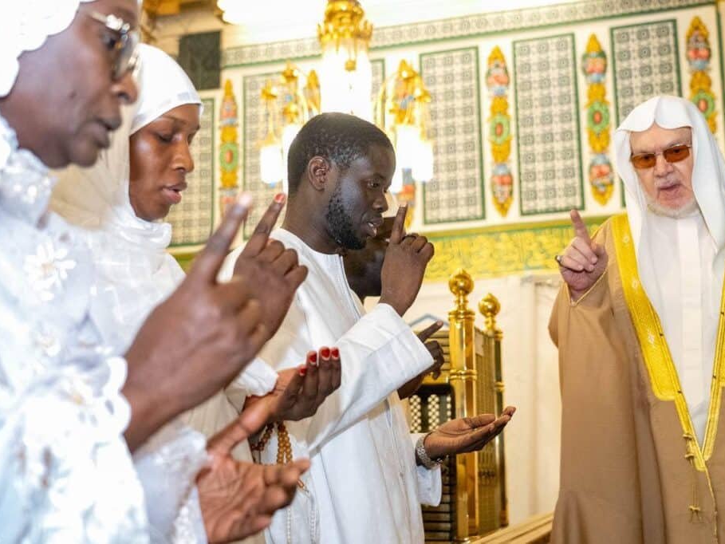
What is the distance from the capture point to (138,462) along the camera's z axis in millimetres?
1254

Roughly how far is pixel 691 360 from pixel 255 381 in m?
1.80

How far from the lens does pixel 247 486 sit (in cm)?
131

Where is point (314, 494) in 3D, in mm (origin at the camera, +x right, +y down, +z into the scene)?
(-111, 520, 2090)

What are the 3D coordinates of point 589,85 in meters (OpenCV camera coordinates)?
(2.15, -1.76, 8.42)

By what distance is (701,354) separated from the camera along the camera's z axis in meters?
3.06

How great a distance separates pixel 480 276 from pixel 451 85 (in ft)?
6.30

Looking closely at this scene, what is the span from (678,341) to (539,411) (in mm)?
4787

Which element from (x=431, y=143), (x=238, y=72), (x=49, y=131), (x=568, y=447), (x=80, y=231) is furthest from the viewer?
(x=238, y=72)

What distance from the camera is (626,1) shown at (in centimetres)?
849

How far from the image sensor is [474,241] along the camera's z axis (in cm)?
842

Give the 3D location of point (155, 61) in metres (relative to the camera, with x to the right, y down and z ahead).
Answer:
(-0.52, -0.53, 2.27)

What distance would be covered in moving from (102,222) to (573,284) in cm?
188

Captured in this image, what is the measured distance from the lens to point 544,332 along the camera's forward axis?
800cm

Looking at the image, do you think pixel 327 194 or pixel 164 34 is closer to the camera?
pixel 327 194

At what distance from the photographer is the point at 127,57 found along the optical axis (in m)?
1.38

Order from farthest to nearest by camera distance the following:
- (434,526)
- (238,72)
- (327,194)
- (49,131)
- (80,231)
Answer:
(238,72) > (434,526) > (327,194) > (80,231) > (49,131)

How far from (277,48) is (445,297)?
3.29m

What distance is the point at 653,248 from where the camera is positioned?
3308mm

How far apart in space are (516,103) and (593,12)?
114 centimetres

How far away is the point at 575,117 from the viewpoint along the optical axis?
8.39m

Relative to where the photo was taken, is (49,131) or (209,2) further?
(209,2)

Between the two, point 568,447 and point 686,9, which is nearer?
point 568,447
